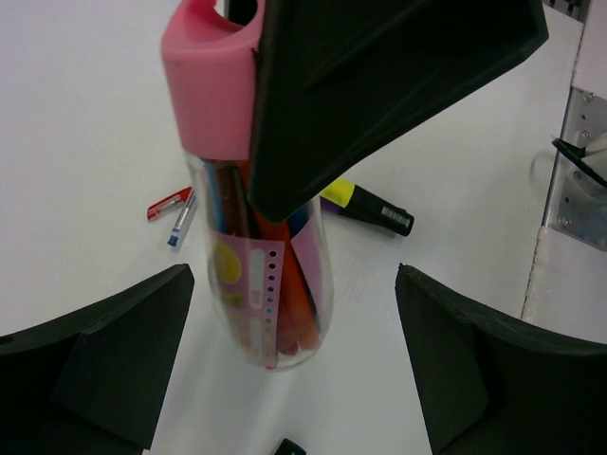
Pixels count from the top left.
Of the pink bottle near [270, 284] and the spot at [567, 345], which lies nearer to the camera? Reply in plain English.
The nearer one is the spot at [567, 345].
Figure out whether the spot at [438, 407] or the spot at [562, 193] is nearer the camera. Reply in plain English.
The nearer one is the spot at [438, 407].
is the spot at [263, 291] more distant from the lens than the spot at [403, 151]
no
What's the camera's distance to the spot at [317, 122]? Report lengths in m. Reply in plain English.
Depth: 0.094 meters.
The spot at [266, 101] is how far from the camera? Report lengths in m. Reply in plain English.
0.088 meters.
Based on this photo, what's the distance between the spot at [266, 101] and the pink bottle near [270, 284]? Report lengths in m. Reply in plain English.
~0.066 meters
